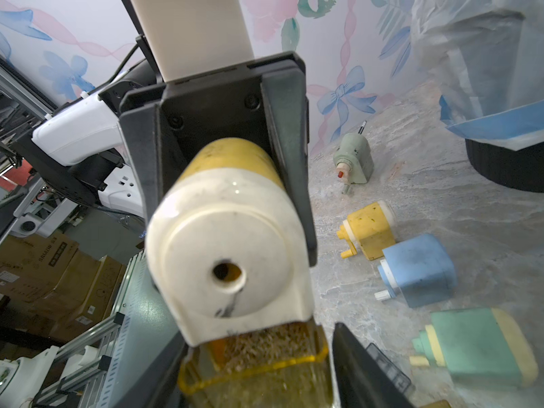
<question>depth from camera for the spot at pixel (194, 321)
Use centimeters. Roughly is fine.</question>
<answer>7</answer>
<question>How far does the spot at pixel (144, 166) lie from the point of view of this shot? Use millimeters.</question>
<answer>92</answer>
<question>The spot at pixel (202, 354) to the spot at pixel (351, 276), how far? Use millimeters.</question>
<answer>356</answer>
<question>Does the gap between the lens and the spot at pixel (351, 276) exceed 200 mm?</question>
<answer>yes</answer>
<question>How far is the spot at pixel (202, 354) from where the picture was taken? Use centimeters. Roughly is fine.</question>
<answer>8</answer>
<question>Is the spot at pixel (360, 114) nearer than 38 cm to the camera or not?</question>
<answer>no</answer>
